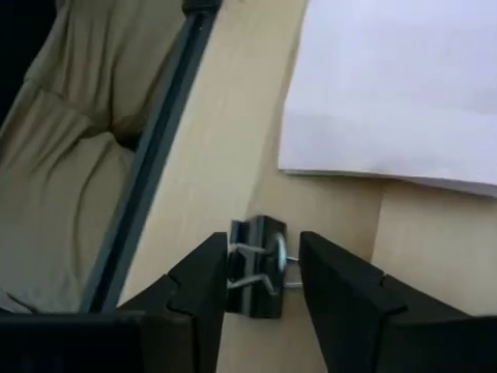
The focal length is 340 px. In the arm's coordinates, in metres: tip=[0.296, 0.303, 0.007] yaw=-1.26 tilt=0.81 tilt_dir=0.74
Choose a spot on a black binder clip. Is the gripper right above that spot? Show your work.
Black binder clip: at (260, 259)
Where the gripper would land: (273, 251)
Error right in the picture ≈ -0.005 m
Error up in the picture ≈ -0.003 m
Picture right, in the arm's axes = (cos(yaw), sin(yaw)) = (cos(-1.26), sin(-1.26)) = (0.306, -0.952)
Picture up, in the arm's axes = (-sin(yaw), cos(yaw)) = (0.952, 0.306)
Move = error right × picture right + error up × picture up = -0.005 × (0.306, -0.952) + (-0.003) × (0.952, 0.306) = (-0.004, 0.004) m
New position = tip + move = (0.296, 0.303) + (-0.004, 0.004) = (0.292, 0.307) m
Distance to move = √((-0.004)² + 0.004²) = 0.006 m
Lined up (within 0.02 m)? 0.006 < 0.02, so yes
